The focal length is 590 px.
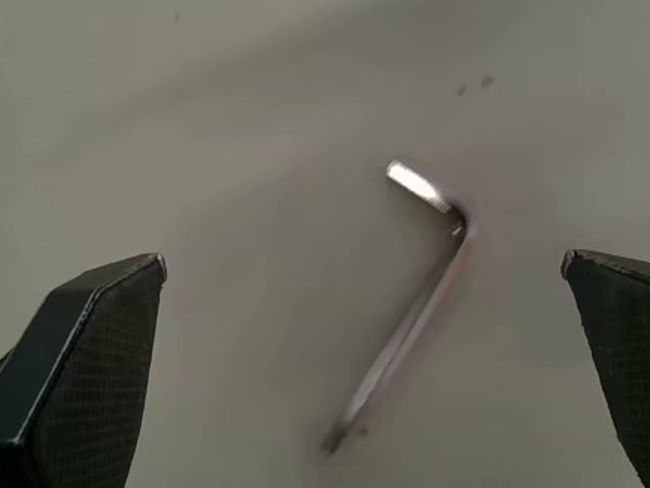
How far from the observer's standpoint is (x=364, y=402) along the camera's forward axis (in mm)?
130

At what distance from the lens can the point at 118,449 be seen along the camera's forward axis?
0.076 metres

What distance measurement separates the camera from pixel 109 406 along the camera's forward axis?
7.4cm

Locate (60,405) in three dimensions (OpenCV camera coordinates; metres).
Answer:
(-0.028, 0.017, 0.061)

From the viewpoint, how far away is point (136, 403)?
3.33 inches

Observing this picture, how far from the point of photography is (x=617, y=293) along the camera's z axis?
90mm

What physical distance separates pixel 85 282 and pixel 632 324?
0.077 meters

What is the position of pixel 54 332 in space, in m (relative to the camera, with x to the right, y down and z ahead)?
(-0.032, 0.010, 0.067)

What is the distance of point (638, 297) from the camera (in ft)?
0.276

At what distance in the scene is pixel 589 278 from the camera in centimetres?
9.9

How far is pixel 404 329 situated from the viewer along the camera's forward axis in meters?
0.135

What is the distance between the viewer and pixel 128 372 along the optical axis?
82 millimetres

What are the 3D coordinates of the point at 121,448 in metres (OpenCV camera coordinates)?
(-0.027, 0.027, 0.077)

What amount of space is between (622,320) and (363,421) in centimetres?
5.9
